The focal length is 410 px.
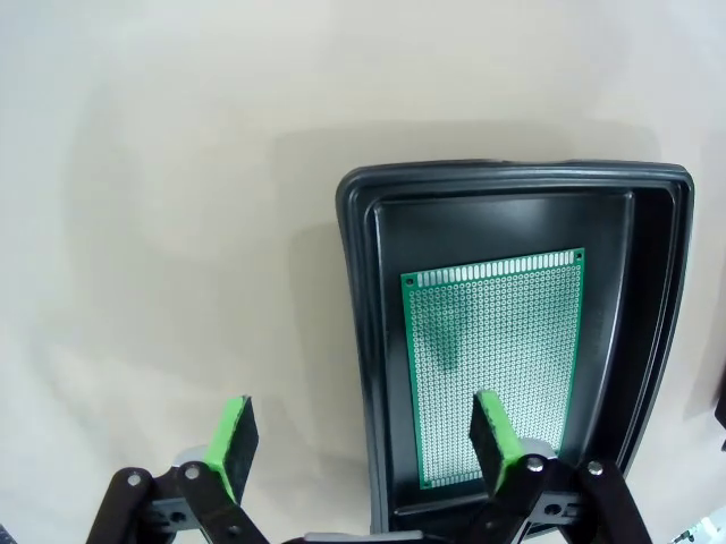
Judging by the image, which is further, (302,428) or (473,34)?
(302,428)

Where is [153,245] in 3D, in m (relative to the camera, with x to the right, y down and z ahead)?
(-0.081, -0.013, 0.145)

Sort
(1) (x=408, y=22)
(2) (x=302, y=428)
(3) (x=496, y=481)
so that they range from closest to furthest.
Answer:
1. (3) (x=496, y=481)
2. (1) (x=408, y=22)
3. (2) (x=302, y=428)

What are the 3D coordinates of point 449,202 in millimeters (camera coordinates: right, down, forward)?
(32, -28, 147)

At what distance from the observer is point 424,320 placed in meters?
0.162

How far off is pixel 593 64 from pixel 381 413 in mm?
161

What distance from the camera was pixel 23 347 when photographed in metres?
0.155

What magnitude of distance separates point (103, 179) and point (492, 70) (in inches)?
6.05

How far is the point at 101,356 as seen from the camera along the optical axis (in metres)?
0.159

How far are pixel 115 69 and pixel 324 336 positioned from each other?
0.136 metres

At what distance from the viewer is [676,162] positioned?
147mm

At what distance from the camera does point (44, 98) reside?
0.120m

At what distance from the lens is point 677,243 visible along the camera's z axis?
5.17 inches

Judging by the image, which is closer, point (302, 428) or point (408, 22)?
point (408, 22)

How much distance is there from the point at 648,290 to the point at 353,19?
16.2cm

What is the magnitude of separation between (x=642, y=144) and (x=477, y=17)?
0.300ft

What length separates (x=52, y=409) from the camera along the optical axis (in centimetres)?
16.8

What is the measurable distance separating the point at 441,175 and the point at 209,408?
5.52 inches

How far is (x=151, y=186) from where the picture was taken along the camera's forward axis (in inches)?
5.41

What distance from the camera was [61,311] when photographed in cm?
15.0

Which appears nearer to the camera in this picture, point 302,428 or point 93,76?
point 93,76

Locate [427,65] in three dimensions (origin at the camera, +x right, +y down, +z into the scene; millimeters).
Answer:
(23, -75, 131)

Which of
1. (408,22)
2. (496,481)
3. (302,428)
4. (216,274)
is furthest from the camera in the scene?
(302,428)
